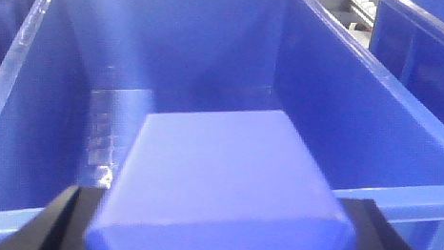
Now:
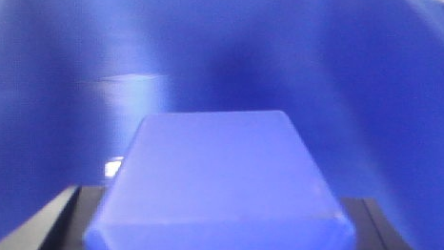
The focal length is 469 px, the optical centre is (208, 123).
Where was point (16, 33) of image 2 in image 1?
[49, 34]
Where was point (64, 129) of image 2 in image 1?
[70, 117]
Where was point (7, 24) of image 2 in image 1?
[45, 25]
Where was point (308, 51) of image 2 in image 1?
[265, 82]
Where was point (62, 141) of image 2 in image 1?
[68, 124]
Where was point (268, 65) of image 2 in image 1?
[234, 90]
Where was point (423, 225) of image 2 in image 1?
[333, 177]
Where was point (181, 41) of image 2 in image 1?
[168, 65]
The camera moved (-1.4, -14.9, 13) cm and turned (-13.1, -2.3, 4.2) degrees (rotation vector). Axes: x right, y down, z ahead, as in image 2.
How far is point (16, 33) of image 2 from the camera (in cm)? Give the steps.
Same point in image 1: (49, 34)
Lens distortion: small
Without the rotation = (49, 34) rotated by (13.1, 2.3, -4.2) degrees = (49, -70)
Shift in y = -70 - 33 = -103 px
Pixels from centre = -70 - 123 = -193 px
Depth = (focal length * move down - pixels from centre * move ahead) / shift = (469 * (-14.9) - (-193) * 13) / (-103) = (-6988.1 - (-2509)) / (-103) = -4479.1 / (-103) = 43.5 cm
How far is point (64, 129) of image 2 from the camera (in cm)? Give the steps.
Same point in image 1: (70, 117)
Lens distortion: small
Without the rotation = (70, 117) rotated by (13.1, 2.3, -4.2) degrees = (83, 18)
Shift in y = 18 - 129 = -111 px
Pixels from centre = 18 - 123 = -105 px
Depth = (focal length * move down - pixels from centre * move ahead) / shift = (469 * (-14.9) - (-105) * 13) / (-111) = (-6988.1 - (-1365)) / (-111) = -5623.1 / (-111) = 50.7 cm
